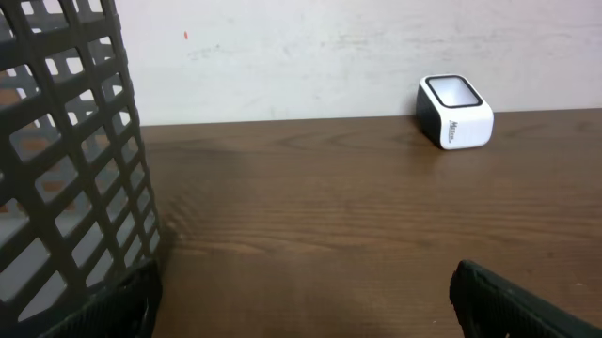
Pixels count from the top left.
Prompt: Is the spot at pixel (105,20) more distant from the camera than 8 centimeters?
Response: yes

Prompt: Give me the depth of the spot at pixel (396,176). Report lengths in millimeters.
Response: 420 millimeters.

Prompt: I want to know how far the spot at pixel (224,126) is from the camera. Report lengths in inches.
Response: Its depth is about 23 inches.

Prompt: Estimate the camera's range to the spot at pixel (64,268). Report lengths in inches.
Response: It's roughly 6 inches from the lens.

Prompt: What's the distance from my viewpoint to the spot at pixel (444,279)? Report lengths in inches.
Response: The camera is 11 inches from the spot at pixel (444,279).

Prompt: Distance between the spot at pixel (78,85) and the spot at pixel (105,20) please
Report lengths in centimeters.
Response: Looks like 5 centimeters.

